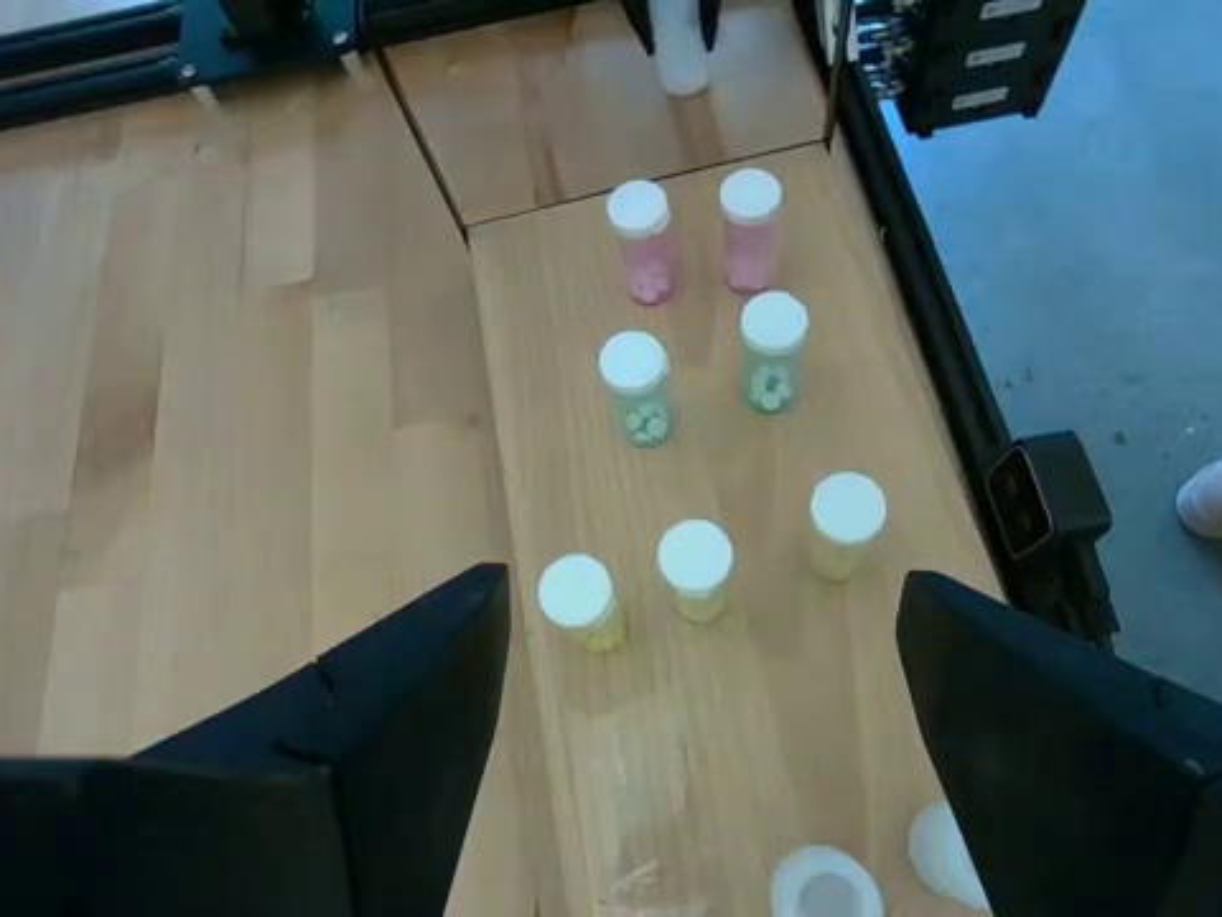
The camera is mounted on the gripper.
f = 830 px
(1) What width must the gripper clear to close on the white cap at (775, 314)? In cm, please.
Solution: Approximately 2.6 cm.
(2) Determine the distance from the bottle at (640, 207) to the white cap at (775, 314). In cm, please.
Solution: My estimate is 8.0 cm.
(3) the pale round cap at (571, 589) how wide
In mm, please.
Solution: About 27 mm across.
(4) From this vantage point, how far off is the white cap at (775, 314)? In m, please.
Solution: It's about 0.329 m away.
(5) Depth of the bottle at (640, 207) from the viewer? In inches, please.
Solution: 14.1 in or so.
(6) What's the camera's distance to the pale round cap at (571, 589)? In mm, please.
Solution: Approximately 295 mm.
